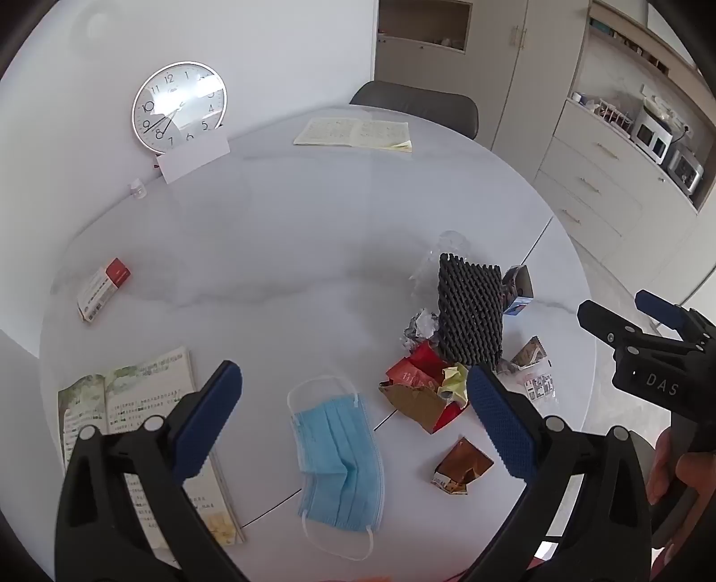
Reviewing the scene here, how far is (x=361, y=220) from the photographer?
1.522 ft

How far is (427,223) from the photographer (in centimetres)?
46.6

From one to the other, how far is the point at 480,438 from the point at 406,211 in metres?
0.389

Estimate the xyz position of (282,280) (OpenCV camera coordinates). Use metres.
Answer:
(-0.101, -0.017, 0.389)

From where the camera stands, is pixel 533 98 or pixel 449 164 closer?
pixel 449 164

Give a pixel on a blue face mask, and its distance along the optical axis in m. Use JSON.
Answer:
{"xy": [339, 461], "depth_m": 0.238}

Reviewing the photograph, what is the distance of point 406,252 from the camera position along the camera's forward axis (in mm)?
426

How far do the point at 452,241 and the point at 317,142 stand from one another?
43.7 cm

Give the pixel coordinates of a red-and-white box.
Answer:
[103,288]

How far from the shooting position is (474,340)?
29.0cm

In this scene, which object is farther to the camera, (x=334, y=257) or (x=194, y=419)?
(x=334, y=257)

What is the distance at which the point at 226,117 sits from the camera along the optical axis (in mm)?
605

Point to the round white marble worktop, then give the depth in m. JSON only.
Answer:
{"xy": [278, 233], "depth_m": 0.441}

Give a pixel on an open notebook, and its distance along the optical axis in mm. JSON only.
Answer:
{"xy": [353, 132], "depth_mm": 669}

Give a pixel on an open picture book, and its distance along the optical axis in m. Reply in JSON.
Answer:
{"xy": [134, 403], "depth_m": 0.259}

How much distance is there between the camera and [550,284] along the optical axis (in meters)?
0.402

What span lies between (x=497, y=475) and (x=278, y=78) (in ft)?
3.347

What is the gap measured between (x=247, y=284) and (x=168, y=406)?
0.208m

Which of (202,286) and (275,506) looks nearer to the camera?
(275,506)

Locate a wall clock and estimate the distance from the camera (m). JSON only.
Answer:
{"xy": [178, 104], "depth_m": 0.462}

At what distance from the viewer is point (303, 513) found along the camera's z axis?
0.726ft

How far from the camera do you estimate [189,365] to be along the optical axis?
0.305 m

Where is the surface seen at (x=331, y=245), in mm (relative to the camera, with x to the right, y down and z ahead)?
(-33, -73, 428)
